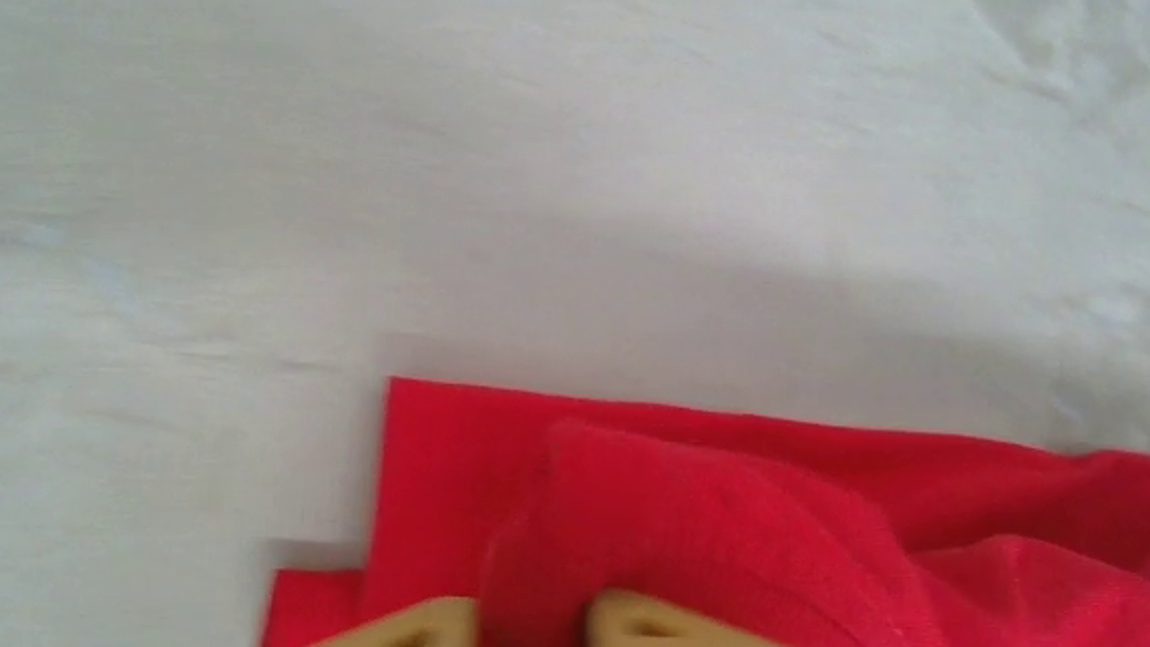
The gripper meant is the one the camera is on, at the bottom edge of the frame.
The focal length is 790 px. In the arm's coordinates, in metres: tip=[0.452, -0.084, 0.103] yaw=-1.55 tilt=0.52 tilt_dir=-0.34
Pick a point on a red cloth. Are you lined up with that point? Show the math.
Red cloth: pixel (982, 575)
Going straight down, the gripper lands at: (527, 626)
Offset right in the picture ≈ 0.113 m
Offset up in the picture ≈ -0.014 m, ignoring height (the point only appears above the landing spot because of the viewpoint)
Picture right, in the arm's axes = (cos(yaw), sin(yaw)) = (cos(-1.55), sin(-1.55)) = (0.021, -1.000)
Picture up, in the arm's axes = (-sin(yaw), cos(yaw)) = (1.000, 0.021)
Move = offset right × picture right + offset up × picture up = 0.113 × (0.021, -1.000) + (-0.014) × (1.000, 0.021) = (-0.012, -0.113) m
Goal = tip + move = (0.452, -0.084) + (-0.012, -0.113) = (0.440, -0.197) m
Distance to move = √((-0.012)² + (-0.113)²) = 0.114 m
Lined up (within 0.02 m)? 0.114 ≥ 0.02, so no
